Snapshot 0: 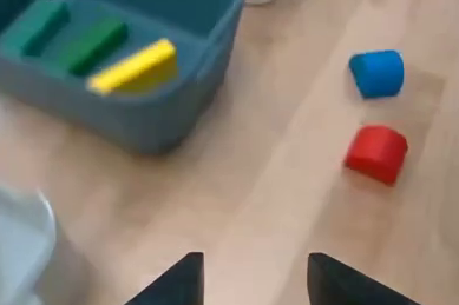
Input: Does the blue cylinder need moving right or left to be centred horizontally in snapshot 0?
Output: Left
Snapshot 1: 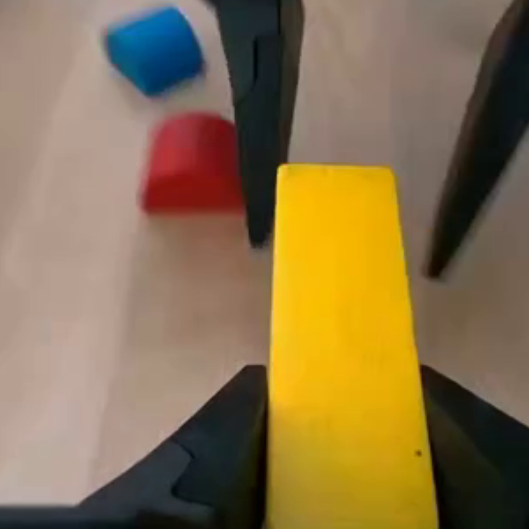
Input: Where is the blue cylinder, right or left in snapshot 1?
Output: Left
